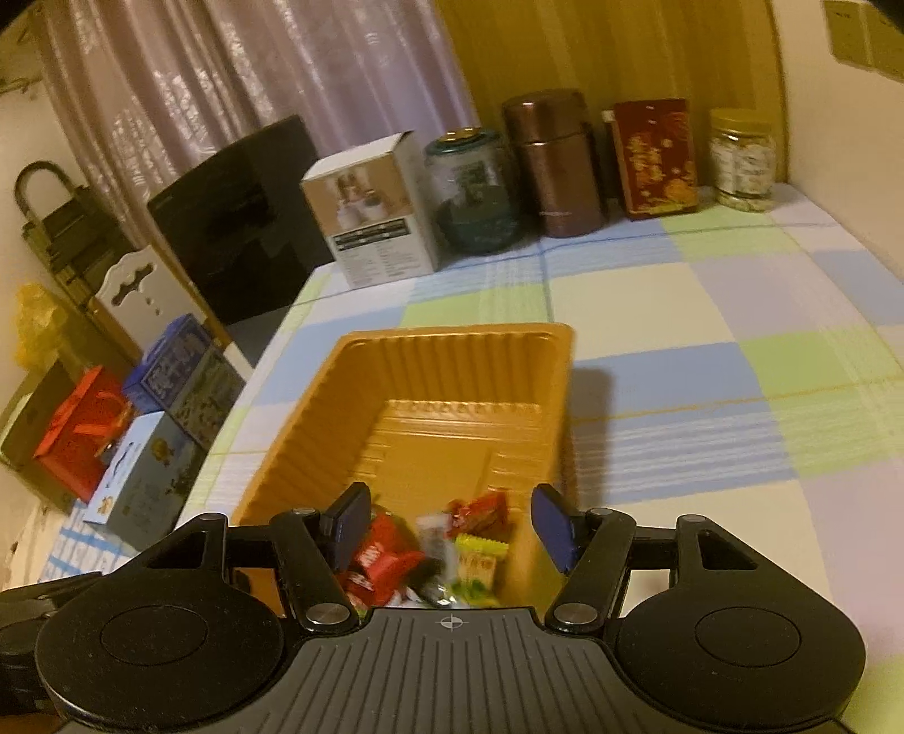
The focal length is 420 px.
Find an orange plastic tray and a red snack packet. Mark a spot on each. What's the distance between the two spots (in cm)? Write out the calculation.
Orange plastic tray: at (431, 416), depth: about 37.1 cm
Red snack packet: at (485, 511), depth: about 25.5 cm
Offset across the image: about 6.4 cm
Depth offset = 37.1 - 25.5 = 11.6 cm
Distance = sqrt(offset across the image^2 + depth offset^2) = sqrt(6.4^2 + 11.6^2) = 13.2 cm
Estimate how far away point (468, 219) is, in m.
0.520
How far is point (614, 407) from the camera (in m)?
0.314
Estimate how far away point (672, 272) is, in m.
0.405
